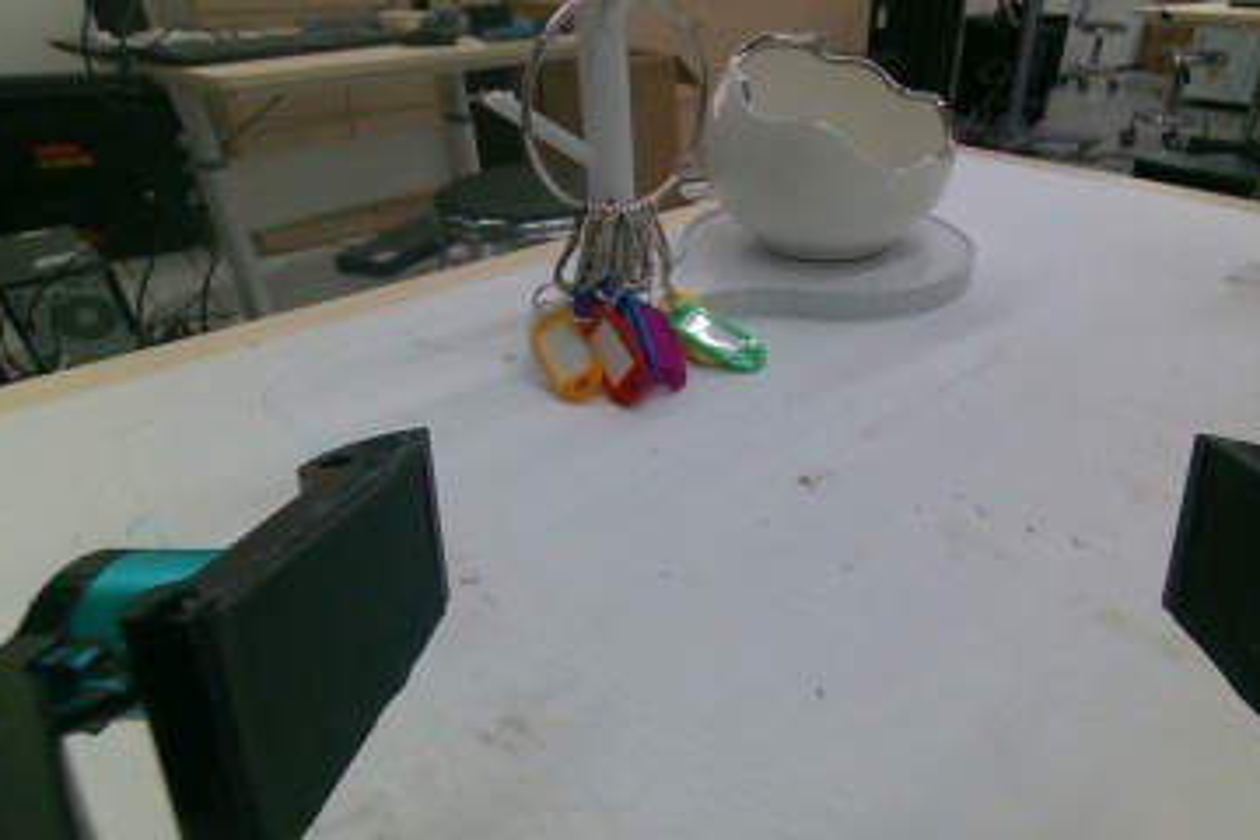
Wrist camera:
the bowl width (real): 12 cm.
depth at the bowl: 36 cm.
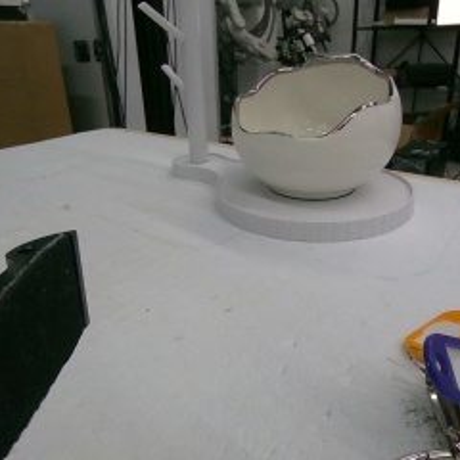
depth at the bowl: 38 cm.
